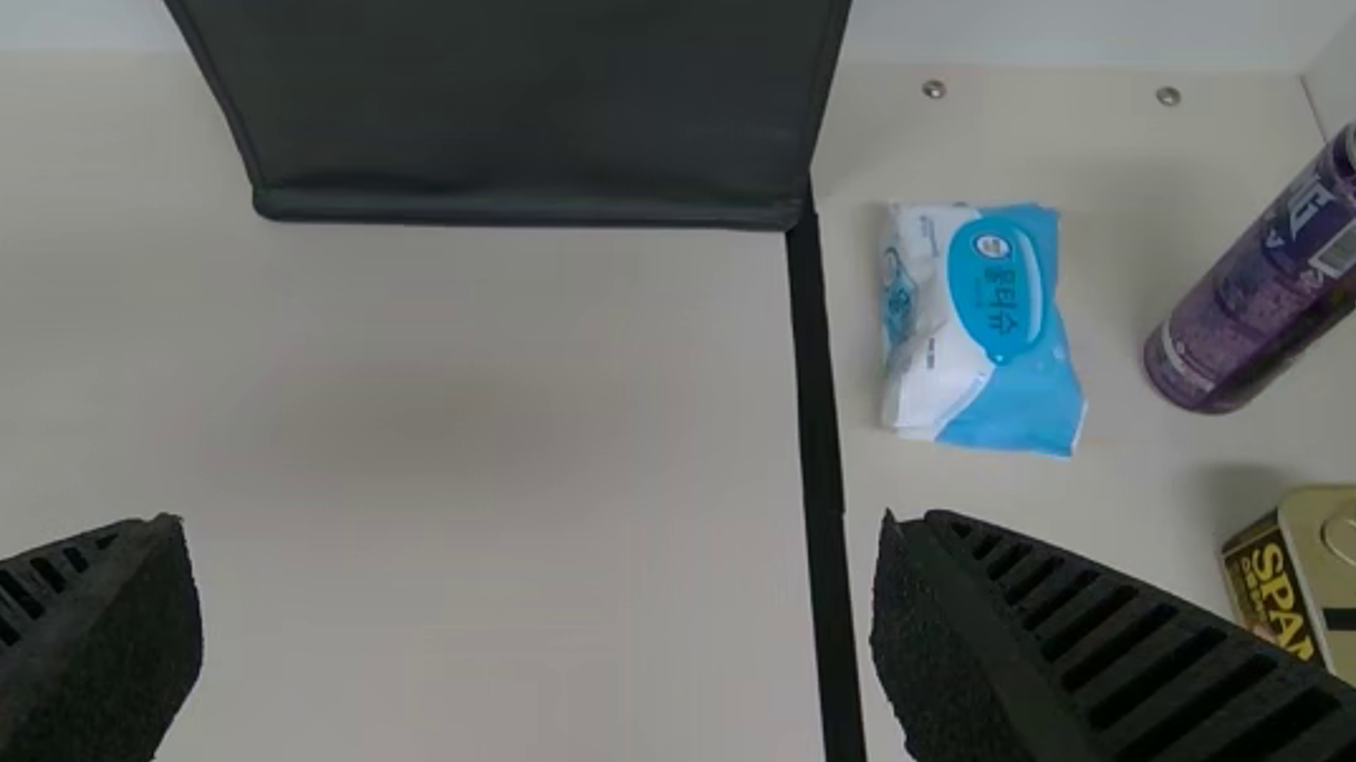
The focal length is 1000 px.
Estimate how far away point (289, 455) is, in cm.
47.7
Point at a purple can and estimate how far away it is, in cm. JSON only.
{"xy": [1284, 281], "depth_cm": 41.2}
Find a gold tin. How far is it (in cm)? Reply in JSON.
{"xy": [1344, 581], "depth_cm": 41.3}
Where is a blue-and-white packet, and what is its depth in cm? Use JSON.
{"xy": [988, 331], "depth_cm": 44.9}
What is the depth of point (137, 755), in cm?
9.8
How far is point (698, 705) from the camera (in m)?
0.43
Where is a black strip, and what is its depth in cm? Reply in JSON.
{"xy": [834, 632], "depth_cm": 44.7}
